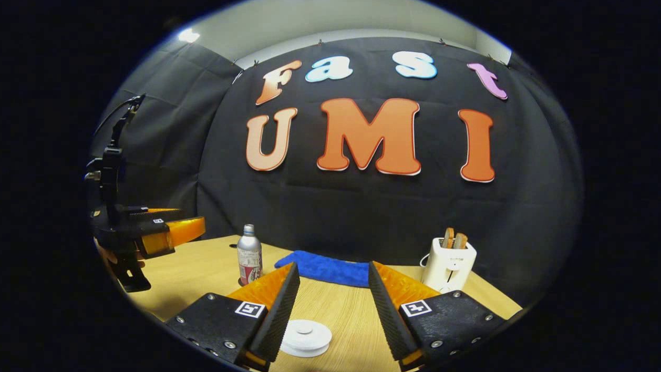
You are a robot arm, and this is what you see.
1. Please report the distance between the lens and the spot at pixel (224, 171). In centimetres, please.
86.9
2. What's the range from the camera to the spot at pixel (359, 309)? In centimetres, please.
29.4
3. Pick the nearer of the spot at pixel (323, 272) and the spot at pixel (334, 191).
spot at pixel (323, 272)
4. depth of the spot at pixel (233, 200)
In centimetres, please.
82.3
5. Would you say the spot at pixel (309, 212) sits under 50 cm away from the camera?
Nope
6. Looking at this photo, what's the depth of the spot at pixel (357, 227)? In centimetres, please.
58.5
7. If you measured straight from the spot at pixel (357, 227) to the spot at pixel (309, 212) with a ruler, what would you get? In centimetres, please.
20.0
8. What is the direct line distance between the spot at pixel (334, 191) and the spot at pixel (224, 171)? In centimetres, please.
71.1
